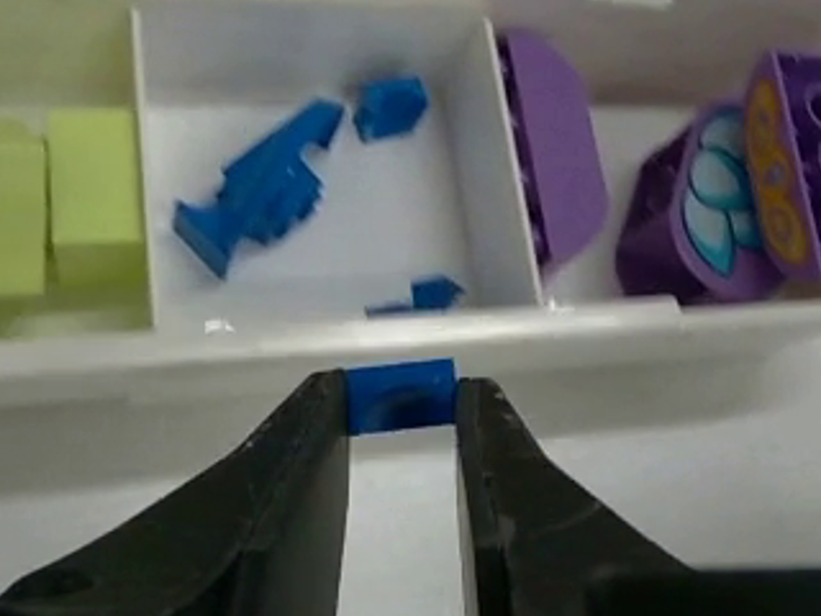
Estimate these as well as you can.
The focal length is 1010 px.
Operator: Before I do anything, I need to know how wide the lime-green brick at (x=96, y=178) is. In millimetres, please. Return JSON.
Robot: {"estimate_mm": 18}
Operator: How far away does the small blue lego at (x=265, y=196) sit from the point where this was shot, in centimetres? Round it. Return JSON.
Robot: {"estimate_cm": 24}
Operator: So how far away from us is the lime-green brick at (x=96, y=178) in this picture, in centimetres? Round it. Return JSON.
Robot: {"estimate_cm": 22}
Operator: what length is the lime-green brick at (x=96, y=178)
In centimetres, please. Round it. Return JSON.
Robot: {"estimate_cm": 4}
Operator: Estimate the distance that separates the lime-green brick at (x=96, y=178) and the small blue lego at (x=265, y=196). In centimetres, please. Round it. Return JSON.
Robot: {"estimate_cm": 4}
